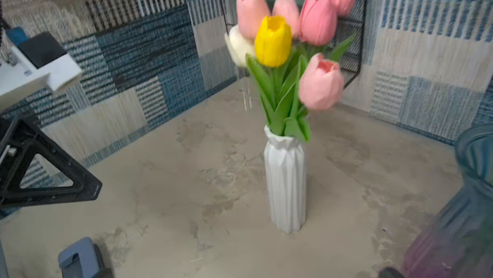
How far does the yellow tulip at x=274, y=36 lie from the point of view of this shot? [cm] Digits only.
23.9
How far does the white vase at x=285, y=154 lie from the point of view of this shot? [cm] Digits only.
36.3
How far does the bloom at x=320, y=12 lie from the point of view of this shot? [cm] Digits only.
25.3
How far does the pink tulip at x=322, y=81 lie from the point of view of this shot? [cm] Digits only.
21.2
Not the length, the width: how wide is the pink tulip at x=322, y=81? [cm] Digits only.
3.4
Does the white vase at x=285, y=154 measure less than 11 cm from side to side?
yes
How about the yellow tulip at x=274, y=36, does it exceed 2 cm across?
yes
